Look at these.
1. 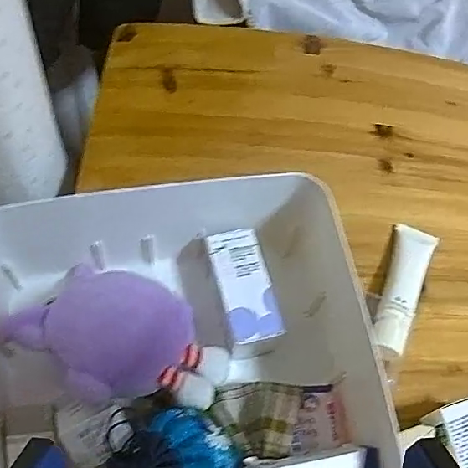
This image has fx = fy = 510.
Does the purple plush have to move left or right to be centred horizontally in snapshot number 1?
Right.
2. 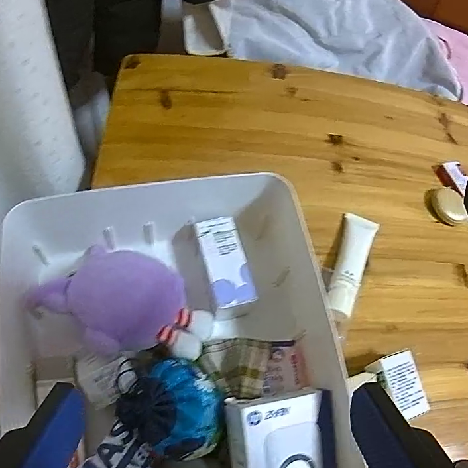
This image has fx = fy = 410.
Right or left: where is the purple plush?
Left.
